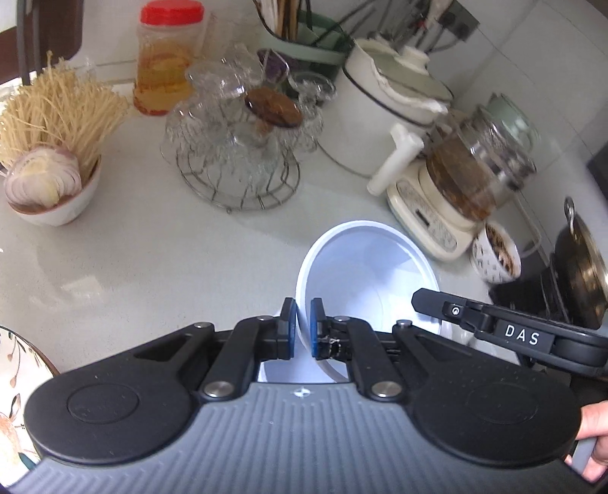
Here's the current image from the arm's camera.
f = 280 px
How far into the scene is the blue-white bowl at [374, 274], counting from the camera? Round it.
9 inches
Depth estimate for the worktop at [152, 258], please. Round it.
10 inches
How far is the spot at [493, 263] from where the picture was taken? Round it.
16 inches
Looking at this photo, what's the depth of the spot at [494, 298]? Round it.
17 inches
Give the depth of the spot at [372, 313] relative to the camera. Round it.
8 inches
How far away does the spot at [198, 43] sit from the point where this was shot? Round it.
12 inches
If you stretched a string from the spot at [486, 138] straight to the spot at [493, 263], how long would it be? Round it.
8 inches
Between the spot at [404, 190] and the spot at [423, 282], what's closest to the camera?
the spot at [423, 282]
